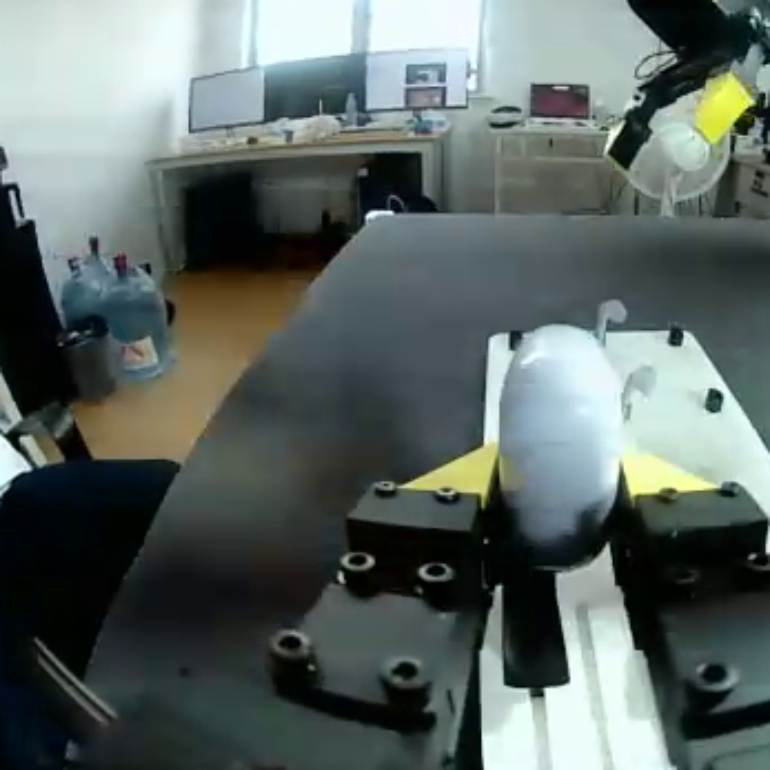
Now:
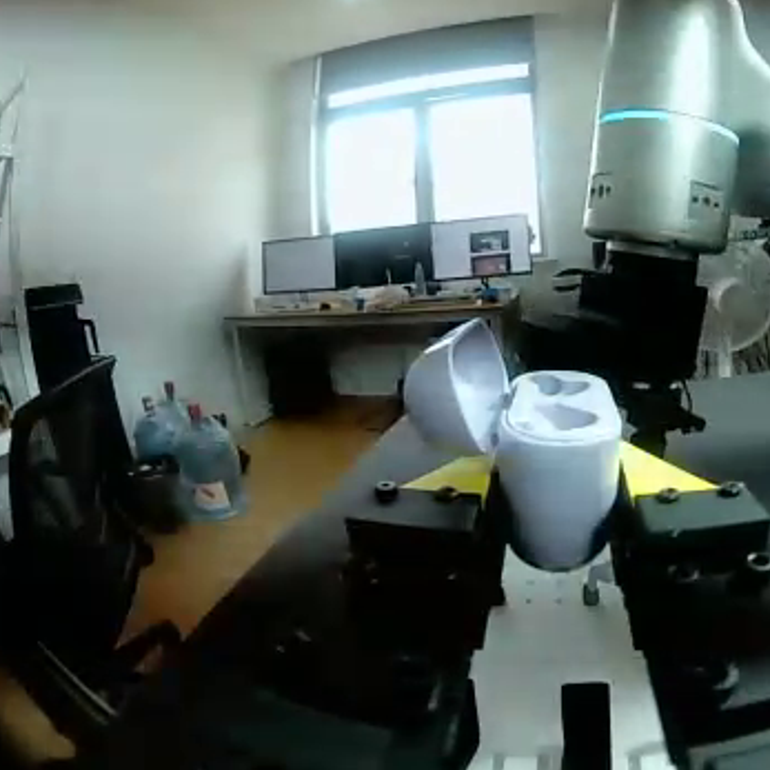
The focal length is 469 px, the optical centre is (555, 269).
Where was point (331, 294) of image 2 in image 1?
[259, 127]
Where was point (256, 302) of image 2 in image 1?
[181, 142]
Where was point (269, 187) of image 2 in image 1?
[200, 22]
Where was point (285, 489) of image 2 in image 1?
[211, 337]
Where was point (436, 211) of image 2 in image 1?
[371, 42]
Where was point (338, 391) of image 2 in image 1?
[263, 227]
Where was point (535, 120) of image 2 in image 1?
out of view
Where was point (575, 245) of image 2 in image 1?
[513, 83]
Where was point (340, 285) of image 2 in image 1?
[268, 117]
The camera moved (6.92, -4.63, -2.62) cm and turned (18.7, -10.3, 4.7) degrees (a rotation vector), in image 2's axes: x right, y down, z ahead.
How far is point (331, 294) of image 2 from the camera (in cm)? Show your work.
In image 1: (259, 127)
Lens distortion: too large to triangulate
Estimated depth ≈ 253.4 cm
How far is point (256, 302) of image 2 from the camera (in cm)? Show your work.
In image 1: (181, 142)
Lens distortion: too large to triangulate
Estimated depth ≈ 255.6 cm
